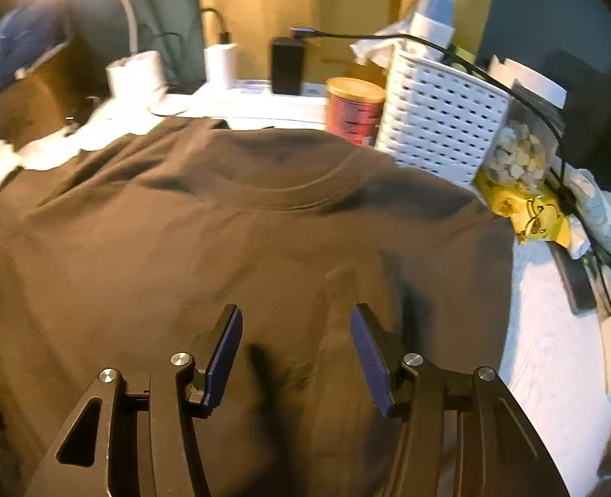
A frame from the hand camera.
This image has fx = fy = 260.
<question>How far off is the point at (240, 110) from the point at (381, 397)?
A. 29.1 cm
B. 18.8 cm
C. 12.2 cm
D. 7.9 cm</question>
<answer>A</answer>
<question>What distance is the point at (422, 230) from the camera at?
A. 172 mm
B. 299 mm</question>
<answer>A</answer>
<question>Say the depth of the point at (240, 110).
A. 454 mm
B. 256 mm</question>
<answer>B</answer>
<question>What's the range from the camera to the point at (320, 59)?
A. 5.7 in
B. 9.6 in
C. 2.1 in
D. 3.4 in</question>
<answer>B</answer>
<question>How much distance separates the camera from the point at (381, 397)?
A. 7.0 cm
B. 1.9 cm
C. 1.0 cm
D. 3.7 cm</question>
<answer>A</answer>
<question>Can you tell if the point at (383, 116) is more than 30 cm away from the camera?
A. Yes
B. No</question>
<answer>B</answer>
